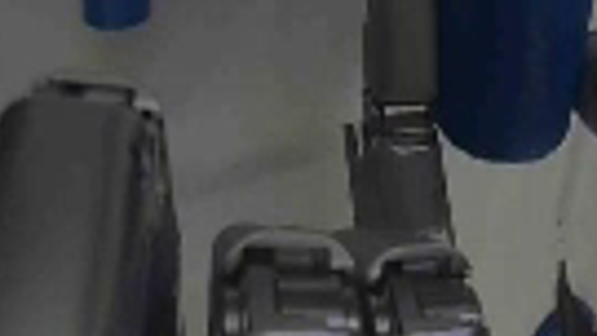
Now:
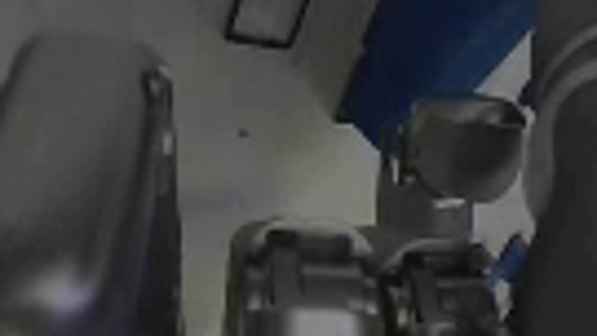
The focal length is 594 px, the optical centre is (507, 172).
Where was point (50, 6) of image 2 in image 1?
out of view
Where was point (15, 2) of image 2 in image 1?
out of view
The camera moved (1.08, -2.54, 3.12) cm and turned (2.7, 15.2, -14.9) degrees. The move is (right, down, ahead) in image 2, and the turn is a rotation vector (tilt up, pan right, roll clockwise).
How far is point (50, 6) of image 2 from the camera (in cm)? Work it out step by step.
In image 1: out of view, so can't triangulate
Depth ≈ 9.6 cm
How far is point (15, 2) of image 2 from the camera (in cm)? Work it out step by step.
In image 1: out of view, so can't triangulate
Depth ≈ 9.0 cm
